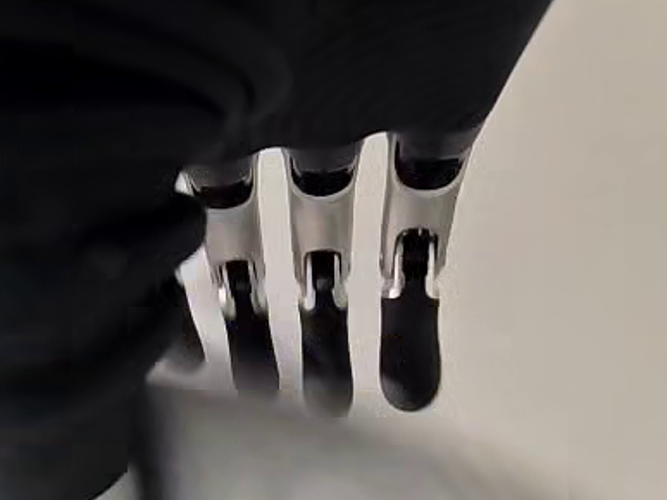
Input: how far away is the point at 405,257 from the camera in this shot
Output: 14.4 centimetres or so.
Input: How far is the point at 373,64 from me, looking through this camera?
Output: The depth is 8.5 centimetres.
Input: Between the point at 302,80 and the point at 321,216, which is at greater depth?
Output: The farther one is the point at 321,216.
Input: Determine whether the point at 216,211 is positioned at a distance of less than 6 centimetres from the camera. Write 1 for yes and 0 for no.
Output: 0
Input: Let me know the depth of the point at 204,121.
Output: 6.7 centimetres, roughly.
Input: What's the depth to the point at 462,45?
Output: The depth is 7.9 centimetres.
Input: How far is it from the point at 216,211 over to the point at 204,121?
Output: approx 8.5 centimetres
